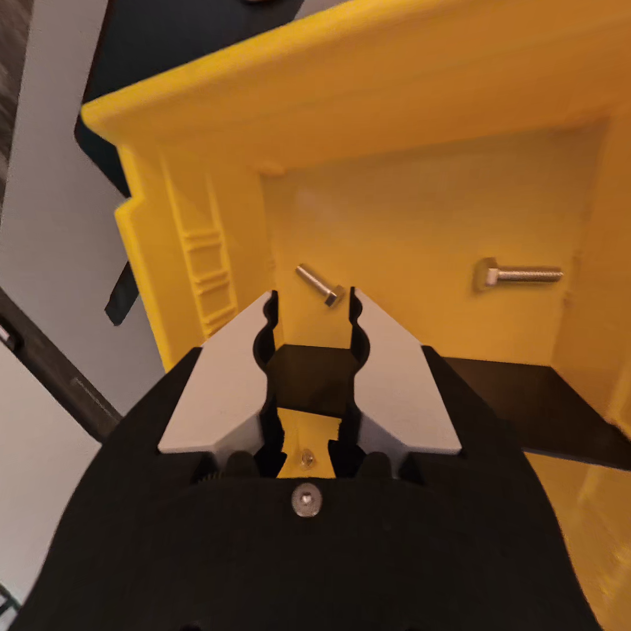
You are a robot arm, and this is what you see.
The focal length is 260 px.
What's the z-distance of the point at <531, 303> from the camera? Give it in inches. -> 6.2 inches
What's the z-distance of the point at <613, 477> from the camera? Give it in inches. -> 4.7 inches
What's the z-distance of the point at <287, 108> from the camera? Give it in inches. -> 4.1 inches
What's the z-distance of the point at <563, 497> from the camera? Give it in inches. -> 5.9 inches
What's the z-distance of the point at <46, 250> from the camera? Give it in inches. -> 11.7 inches
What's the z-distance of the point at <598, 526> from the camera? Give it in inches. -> 4.9 inches
